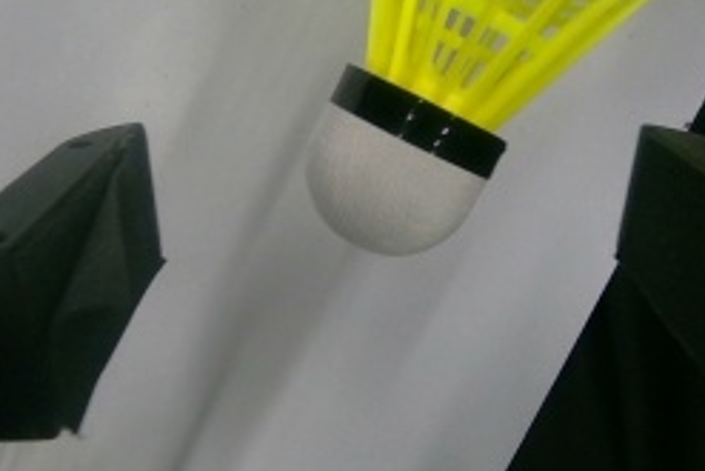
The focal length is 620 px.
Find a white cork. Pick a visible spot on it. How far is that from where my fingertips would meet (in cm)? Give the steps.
Where the fingertips would meet: pixel (390, 173), depth ≈ 10.8 cm
White cork: pixel (395, 195), depth ≈ 8.6 cm
Ahead = object depth - fingertip depth = 8.6 - 10.8 = -2.2 cm
Right of the fingertips ≈ 0.0 cm
Down from the fingertips ≈ 0.4 cm
Straight-line distance = √(ahead² + right² + down²) = √((-2.2)² + 0.0² + 0.4²) = 2.2 cm
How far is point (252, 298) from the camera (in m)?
0.157
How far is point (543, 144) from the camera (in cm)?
16.3
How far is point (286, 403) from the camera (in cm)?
16.5
